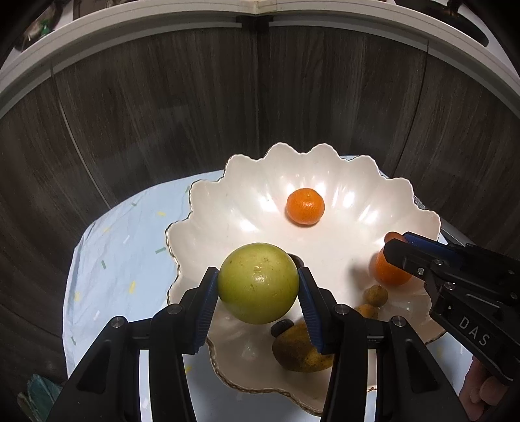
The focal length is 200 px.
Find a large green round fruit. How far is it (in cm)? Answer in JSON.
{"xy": [258, 281], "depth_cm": 9.1}
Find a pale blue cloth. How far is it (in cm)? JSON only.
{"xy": [123, 260], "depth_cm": 20.9}
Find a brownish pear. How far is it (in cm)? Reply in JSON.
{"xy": [301, 351], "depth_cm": 11.3}
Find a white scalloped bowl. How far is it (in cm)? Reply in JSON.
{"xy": [228, 207], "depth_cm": 22.4}
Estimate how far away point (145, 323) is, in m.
0.07
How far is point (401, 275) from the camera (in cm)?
15.5
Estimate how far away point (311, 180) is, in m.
0.25
